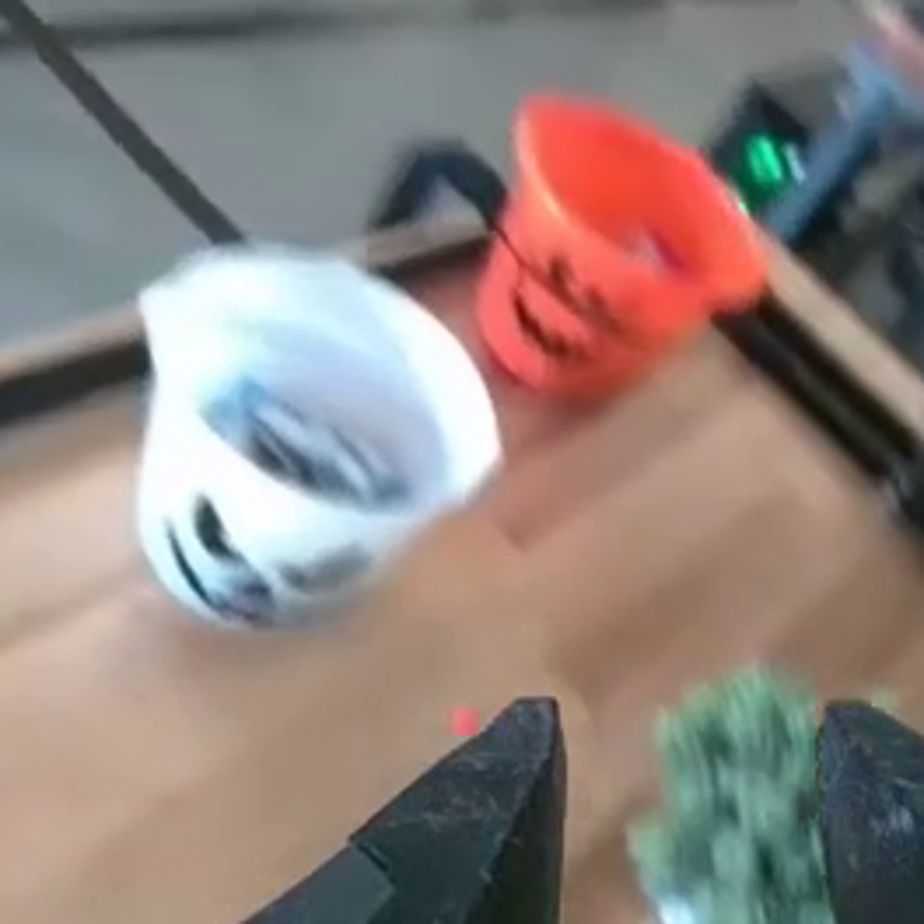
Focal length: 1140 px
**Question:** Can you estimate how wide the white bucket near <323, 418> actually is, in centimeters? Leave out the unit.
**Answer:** 14.7

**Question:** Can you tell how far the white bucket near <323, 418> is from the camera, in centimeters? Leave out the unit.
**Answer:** 55.7

